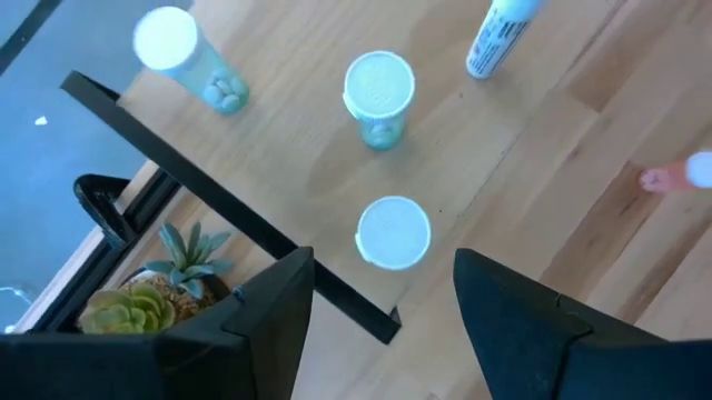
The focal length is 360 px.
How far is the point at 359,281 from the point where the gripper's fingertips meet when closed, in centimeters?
8.1

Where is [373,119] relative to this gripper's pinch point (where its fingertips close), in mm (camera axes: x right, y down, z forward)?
(-5, -50, 25)

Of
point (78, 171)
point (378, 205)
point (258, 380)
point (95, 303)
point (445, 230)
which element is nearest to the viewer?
point (258, 380)

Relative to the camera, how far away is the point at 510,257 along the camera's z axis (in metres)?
0.325

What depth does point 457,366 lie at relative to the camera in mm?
322

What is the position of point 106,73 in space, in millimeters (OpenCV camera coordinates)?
(-907, -466, 1282)

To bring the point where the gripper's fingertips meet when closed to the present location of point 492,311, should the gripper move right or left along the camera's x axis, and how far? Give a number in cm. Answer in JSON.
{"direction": "right", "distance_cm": 2.1}

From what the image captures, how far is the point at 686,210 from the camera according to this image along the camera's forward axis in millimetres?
315

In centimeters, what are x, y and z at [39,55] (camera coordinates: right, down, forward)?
(-117.0, -54.4, 130.9)

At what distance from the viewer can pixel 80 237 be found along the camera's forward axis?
1247 mm

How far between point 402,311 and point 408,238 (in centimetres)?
22.0

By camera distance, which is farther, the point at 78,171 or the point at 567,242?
the point at 78,171

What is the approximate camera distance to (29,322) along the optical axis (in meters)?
0.336

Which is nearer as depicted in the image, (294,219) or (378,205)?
(378,205)

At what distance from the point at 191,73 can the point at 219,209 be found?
0.195 feet

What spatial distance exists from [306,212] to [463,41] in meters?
0.125

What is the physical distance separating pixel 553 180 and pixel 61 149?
1.574m

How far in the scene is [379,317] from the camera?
0.152m

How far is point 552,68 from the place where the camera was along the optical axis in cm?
18.8

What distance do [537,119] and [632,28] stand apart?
0.404ft

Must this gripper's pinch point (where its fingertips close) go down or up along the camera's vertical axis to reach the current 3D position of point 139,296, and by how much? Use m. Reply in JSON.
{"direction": "down", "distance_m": 0.050}

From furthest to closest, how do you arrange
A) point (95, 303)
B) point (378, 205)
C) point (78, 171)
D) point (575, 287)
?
1. point (78, 171)
2. point (575, 287)
3. point (95, 303)
4. point (378, 205)

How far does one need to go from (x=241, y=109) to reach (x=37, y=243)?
1519mm

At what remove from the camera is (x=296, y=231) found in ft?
0.631

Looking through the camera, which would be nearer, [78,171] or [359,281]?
[359,281]

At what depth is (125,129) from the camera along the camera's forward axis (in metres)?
0.168

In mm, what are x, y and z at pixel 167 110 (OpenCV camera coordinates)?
(-109, -53, 204)
